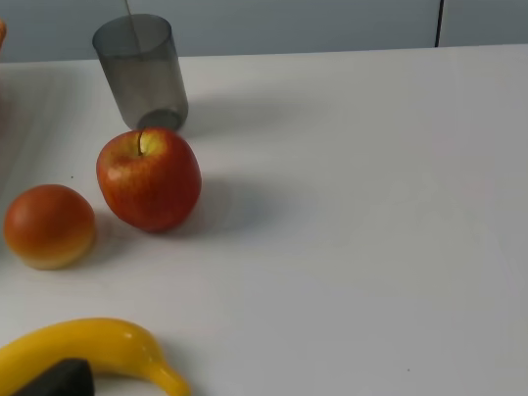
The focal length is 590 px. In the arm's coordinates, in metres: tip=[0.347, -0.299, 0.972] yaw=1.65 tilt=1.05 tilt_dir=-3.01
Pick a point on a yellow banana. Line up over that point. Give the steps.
Yellow banana: at (86, 351)
Going straight down, the gripper lands: below the image
Gap right in the image: about -0.162 m
Gap up in the image: about 0.116 m
Image right, in the arm's axes = (cos(yaw), sin(yaw)) = (cos(1.65), sin(1.65)) = (-0.079, 0.997)
Image up, in the arm's axes = (-sin(yaw), cos(yaw)) = (-0.997, -0.079)
Move = gap right * image right + gap up * image up = -0.162 * (-0.079, 0.997) + 0.116 * (-0.997, -0.079) = (-0.103, -0.171) m
New position = tip + move = (0.347, -0.299) + (-0.103, -0.171) = (0.244, -0.470) m
Distance to move = sqrt((-0.103)^2 + (-0.171)^2) = 0.200 m
Lined up already (within 0.02 m)? 0.200 >= 0.02, so no
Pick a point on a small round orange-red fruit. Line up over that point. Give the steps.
Small round orange-red fruit: at (48, 225)
Going straight down, the gripper lands: below the image
Gap right in the image: about -0.209 m
Gap up in the image: about 0.212 m
Image right, in the arm's axes = (cos(yaw), sin(yaw)) = (cos(1.65), sin(1.65)) = (-0.079, 0.997)
Image up, in the arm's axes = (-sin(yaw), cos(yaw)) = (-0.997, -0.079)
Move = gap right * image right + gap up * image up = -0.209 * (-0.079, 0.997) + 0.212 * (-0.997, -0.079) = (-0.195, -0.225) m
New position = tip + move = (0.347, -0.299) + (-0.195, -0.225) = (0.152, -0.524) m
Distance to move = sqrt((-0.195)^2 + (-0.225)^2) = 0.298 m
Lined up already (within 0.02 m)? 0.298 >= 0.02, so no
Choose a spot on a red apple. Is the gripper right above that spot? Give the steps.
Red apple: at (148, 177)
Going straight down, the gripper lands: below the image
Gap right in the image: about -0.138 m
Gap up in the image: about 0.246 m
Image right, in the arm's axes = (cos(yaw), sin(yaw)) = (cos(1.65), sin(1.65)) = (-0.079, 0.997)
Image up, in the arm's axes = (-sin(yaw), cos(yaw)) = (-0.997, -0.079)
Move = gap right * image right + gap up * image up = -0.138 * (-0.079, 0.997) + 0.246 * (-0.997, -0.079) = (-0.234, -0.157) m
New position = tip + move = (0.347, -0.299) + (-0.234, -0.157) = (0.113, -0.456) m
Distance to move = sqrt((-0.234)^2 + (-0.157)^2) = 0.282 m
Lined up (within 0.02 m)? 0.282 >= 0.02, so no
